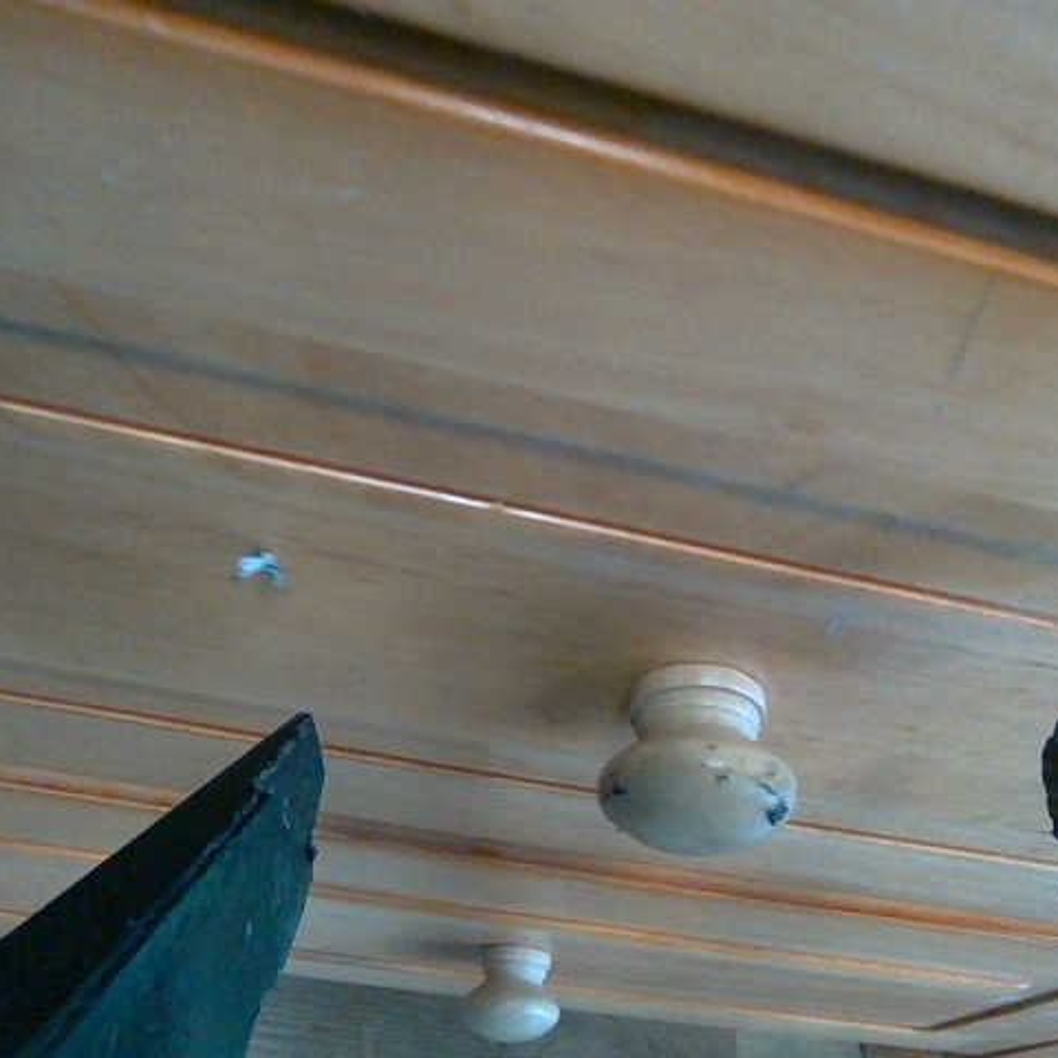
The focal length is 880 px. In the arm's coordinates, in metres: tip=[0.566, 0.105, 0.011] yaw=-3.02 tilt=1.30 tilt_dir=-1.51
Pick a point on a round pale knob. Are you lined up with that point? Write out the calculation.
Round pale knob: at (510, 1008)
Spot straight below the gripper: (659, 749)
Gap right in the image ≈ 0.004 m
Gap up in the image ≈ 0.015 m (as if seen from straight overhead; perspective puts the point's pixel below the landing spot)
Image right, in the arm's axes = (cos(yaw), sin(yaw)) = (cos(-3.02), sin(-3.02)) = (-0.993, -0.121)
Image up, in the arm's axes = (-sin(yaw), cos(yaw)) = (0.121, -0.993)
Move = gap right × image right + gap up × image up = 0.004 × (-0.993, -0.121) + 0.015 × (0.121, -0.993) = (-0.002, -0.015) m
New position = tip + move = (0.566, 0.105) + (-0.002, -0.015) = (0.564, 0.090) m
Length of the move = √((-0.002)² + (-0.015)²) = 0.015 m
Lined up (within 0.02 m)? 0.015 < 0.02, so yes
